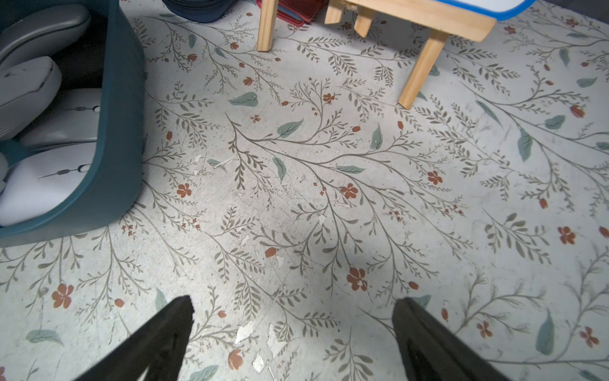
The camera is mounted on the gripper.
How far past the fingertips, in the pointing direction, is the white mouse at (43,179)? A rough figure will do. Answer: Something like 10 cm.
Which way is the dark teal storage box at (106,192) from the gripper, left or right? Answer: Confirmed: left.
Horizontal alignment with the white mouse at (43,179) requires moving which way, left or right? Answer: From what I can see, left.
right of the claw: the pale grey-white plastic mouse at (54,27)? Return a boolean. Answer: false
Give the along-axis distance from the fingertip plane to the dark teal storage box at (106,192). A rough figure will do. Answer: Close to 8 cm.
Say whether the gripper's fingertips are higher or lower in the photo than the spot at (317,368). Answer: The gripper's fingertips are higher in the photo.
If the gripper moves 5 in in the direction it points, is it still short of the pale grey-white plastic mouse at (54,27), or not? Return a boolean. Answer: true
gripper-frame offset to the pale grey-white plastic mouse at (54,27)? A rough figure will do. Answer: Go 23 cm to the left, 12 cm up and 17 cm forward.
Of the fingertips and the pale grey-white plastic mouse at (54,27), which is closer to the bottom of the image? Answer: The fingertips are nearer the bottom of the image than the pale grey-white plastic mouse at (54,27).
